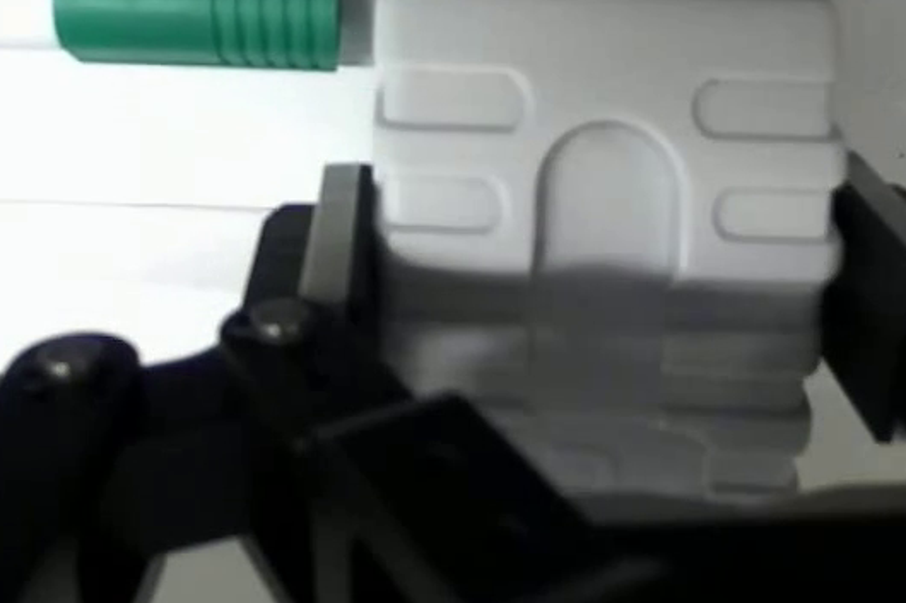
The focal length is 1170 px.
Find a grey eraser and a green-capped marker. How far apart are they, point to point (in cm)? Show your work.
Grey eraser: pixel (609, 137), depth ~ 15.6 cm
Green-capped marker: pixel (195, 9), depth ~ 17.4 cm
Difference across the image ~ 6.2 cm
Depth difference = 17.4 - 15.6 = 1.8 cm
Straight-line distance = sqrt(difference across the image**2 + depth difference**2) = sqrt(6.2**2 + 1.8**2) = 6.5 cm
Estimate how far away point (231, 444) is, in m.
0.124
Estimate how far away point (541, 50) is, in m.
0.154
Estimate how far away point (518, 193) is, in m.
0.155
